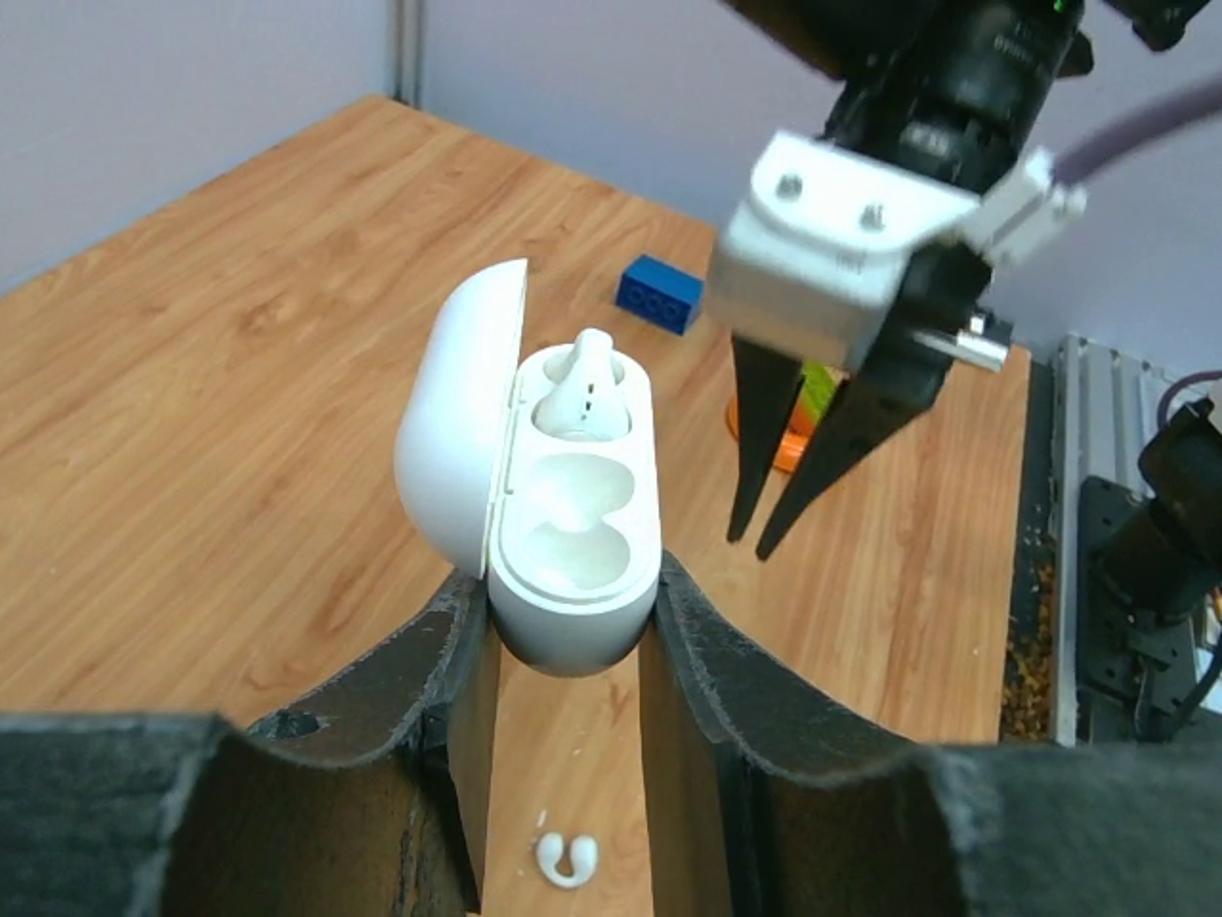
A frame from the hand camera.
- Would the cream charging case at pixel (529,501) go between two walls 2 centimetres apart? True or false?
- false
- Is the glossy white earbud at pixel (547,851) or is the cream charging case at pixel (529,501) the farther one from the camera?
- the glossy white earbud
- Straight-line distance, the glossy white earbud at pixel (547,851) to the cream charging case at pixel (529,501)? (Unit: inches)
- 12.4 inches
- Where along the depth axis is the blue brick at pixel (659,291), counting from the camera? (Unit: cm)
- 65.6 centimetres
